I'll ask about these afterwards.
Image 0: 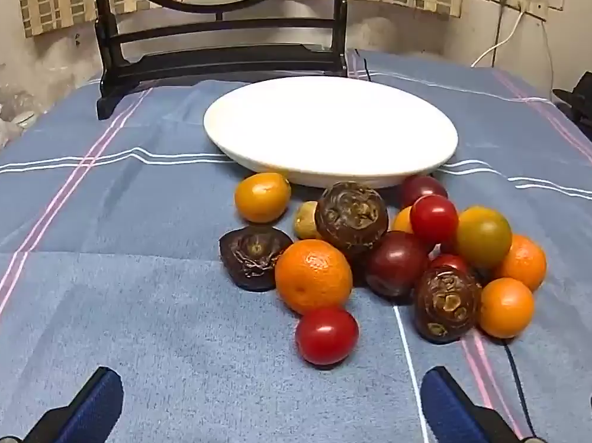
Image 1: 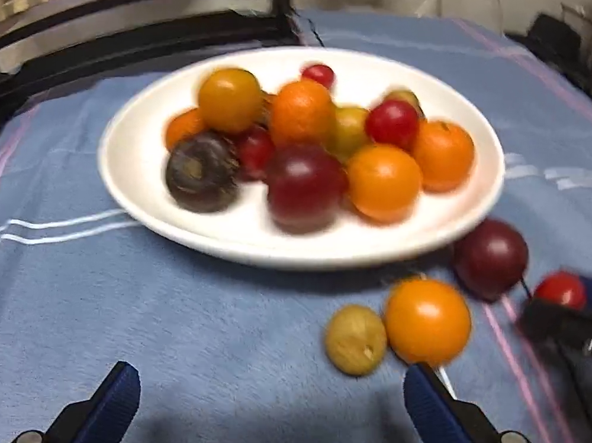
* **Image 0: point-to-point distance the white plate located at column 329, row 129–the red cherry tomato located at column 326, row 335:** 0.272m.
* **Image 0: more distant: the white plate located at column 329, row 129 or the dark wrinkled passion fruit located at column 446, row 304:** The white plate.
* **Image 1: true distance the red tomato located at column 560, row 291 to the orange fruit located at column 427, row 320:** 0.073m.
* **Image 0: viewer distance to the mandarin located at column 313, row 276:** 0.189m.
